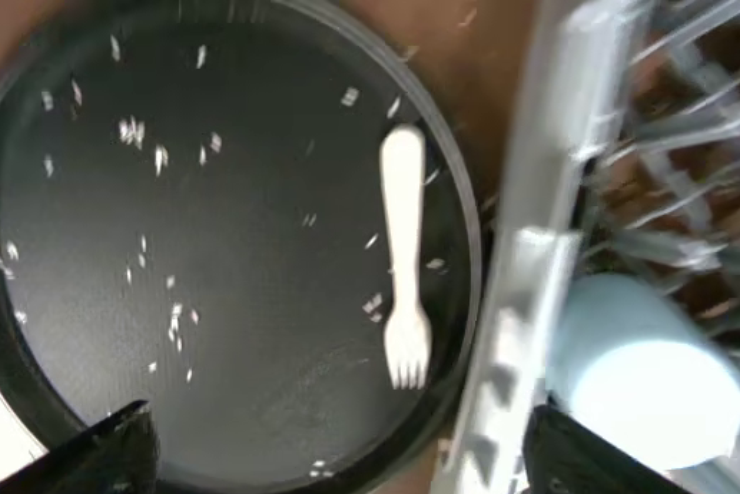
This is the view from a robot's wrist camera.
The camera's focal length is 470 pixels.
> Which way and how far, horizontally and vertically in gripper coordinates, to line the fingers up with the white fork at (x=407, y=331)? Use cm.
Right 4.4 centimetres and down 9.1 centimetres.
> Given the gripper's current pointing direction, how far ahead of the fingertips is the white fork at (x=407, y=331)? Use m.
0.172 metres.
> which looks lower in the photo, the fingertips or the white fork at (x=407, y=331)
The fingertips.
